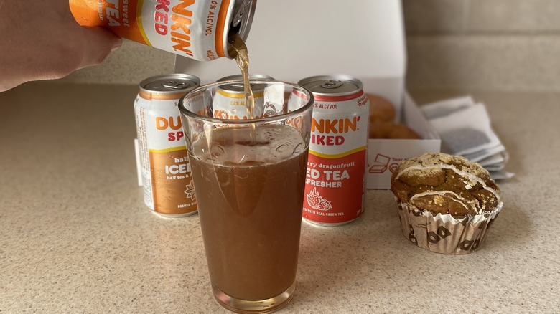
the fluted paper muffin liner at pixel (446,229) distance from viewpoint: 680 millimetres
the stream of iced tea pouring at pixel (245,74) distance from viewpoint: 627 millimetres
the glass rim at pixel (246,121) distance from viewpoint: 571 millimetres
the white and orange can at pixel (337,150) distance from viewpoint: 697 millimetres
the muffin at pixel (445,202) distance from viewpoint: 676 millimetres
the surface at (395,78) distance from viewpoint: 929 millimetres
